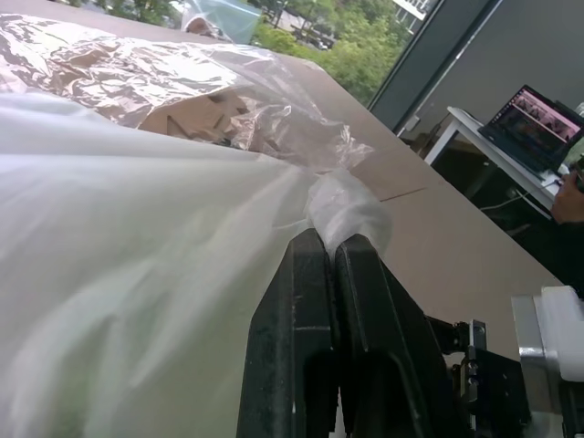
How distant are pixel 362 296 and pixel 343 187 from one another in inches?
1.70

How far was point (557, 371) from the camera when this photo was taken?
0.137 metres

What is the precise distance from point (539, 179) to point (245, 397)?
1.229 metres

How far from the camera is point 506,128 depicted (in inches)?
45.61

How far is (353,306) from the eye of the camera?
6.5 centimetres

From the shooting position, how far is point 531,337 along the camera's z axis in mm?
146

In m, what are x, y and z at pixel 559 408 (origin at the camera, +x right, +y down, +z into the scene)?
(0.106, 0.074, 0.140)

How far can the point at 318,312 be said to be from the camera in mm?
64

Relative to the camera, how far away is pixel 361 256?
7.5 cm

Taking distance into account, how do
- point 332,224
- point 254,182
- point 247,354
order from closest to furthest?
point 247,354
point 332,224
point 254,182

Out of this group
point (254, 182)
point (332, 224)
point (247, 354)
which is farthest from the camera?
point (254, 182)

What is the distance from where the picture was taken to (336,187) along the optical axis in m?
0.103

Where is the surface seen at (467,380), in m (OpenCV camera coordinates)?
(0.071, 0.066, 0.145)

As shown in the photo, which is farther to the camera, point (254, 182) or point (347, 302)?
point (254, 182)

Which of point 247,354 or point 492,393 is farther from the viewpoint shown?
point 492,393

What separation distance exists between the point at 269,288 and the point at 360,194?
4.2 cm

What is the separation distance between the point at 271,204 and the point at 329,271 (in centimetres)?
5.1

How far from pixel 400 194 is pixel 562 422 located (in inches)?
14.19

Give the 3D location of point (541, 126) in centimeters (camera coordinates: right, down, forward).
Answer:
(77.7, -29.2, 111.0)

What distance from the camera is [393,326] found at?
0.061 metres

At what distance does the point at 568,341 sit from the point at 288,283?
12.8 cm

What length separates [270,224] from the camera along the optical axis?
0.115 metres
